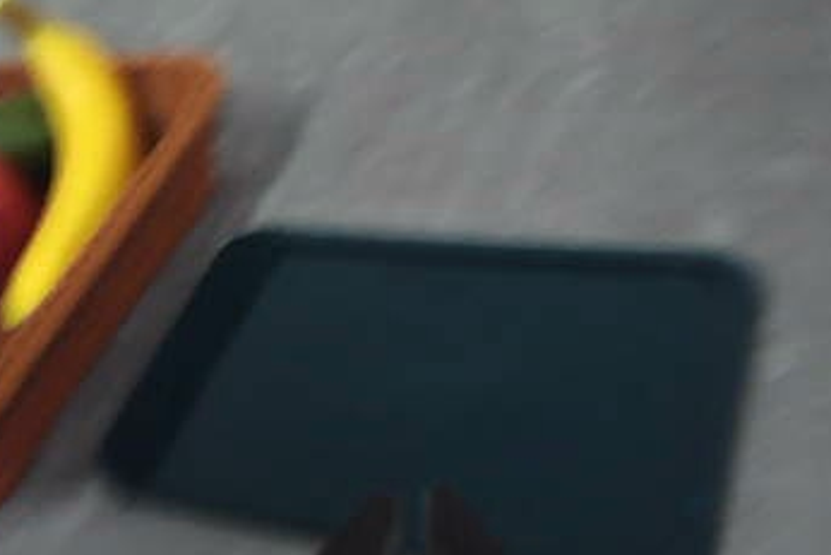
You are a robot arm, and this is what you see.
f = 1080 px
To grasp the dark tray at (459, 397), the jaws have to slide right.
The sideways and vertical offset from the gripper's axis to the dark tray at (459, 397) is 22 mm right and 142 mm down.
